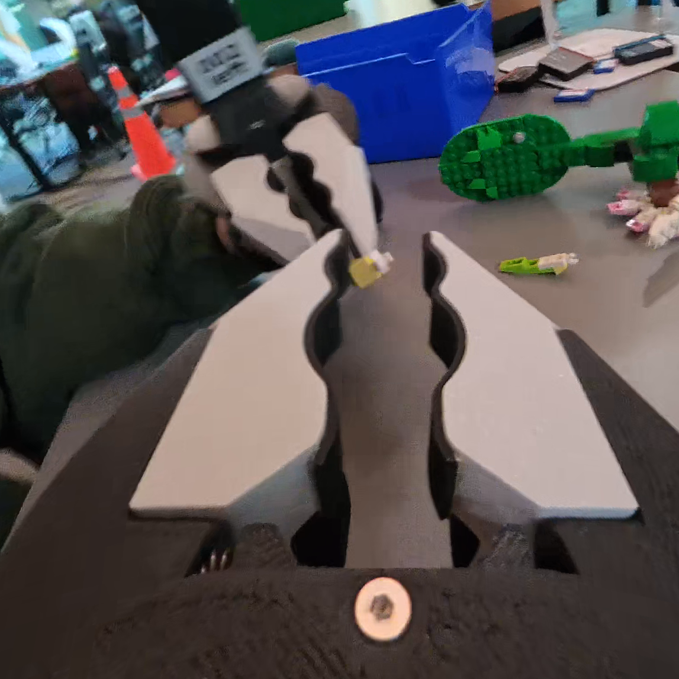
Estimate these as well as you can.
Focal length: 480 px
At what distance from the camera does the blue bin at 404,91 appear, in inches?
15.9 inches
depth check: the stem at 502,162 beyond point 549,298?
yes
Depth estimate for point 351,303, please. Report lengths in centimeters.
31.8 centimeters
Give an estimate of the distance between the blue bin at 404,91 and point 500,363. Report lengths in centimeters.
39.5 centimeters
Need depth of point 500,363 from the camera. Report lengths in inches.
3.4 inches
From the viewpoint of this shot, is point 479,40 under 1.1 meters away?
yes
